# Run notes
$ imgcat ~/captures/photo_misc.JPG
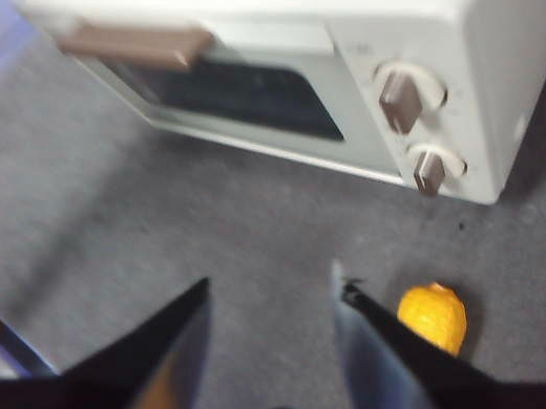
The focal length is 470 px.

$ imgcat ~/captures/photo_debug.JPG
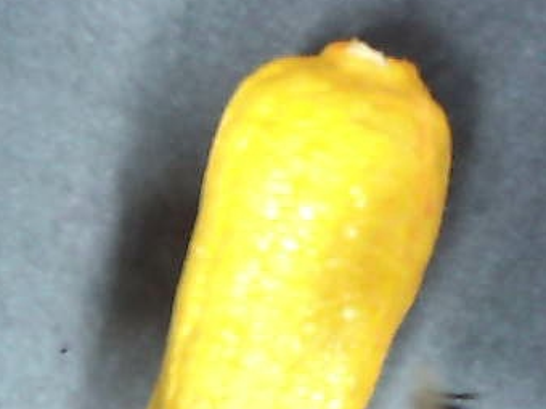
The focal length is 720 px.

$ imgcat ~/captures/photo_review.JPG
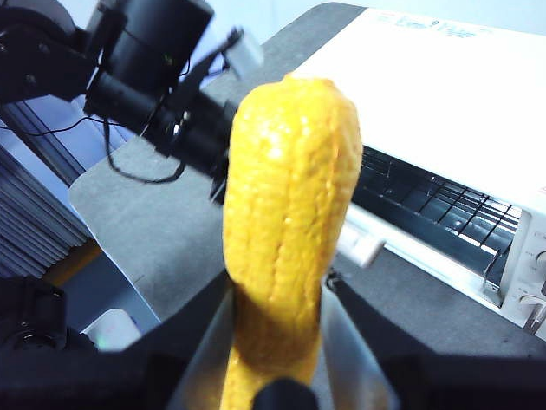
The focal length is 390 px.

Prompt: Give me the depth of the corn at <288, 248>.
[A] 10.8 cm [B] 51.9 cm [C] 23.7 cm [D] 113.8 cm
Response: A

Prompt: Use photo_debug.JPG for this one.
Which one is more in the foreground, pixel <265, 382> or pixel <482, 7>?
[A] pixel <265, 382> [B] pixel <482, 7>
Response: A

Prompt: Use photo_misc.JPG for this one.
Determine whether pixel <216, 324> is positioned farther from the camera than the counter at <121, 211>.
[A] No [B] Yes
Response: A

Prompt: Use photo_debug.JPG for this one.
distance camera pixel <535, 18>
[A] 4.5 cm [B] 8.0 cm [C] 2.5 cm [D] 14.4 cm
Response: D

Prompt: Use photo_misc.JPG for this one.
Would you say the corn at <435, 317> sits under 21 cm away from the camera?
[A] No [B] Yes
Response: A

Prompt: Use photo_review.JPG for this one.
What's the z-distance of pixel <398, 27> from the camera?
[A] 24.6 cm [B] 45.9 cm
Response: B

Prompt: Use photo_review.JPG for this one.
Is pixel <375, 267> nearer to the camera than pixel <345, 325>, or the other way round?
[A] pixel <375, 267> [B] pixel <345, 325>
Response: B

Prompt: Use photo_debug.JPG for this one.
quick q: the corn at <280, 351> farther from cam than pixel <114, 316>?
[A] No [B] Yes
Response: A

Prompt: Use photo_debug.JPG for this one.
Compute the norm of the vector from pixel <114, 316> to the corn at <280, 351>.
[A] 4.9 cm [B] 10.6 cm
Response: A

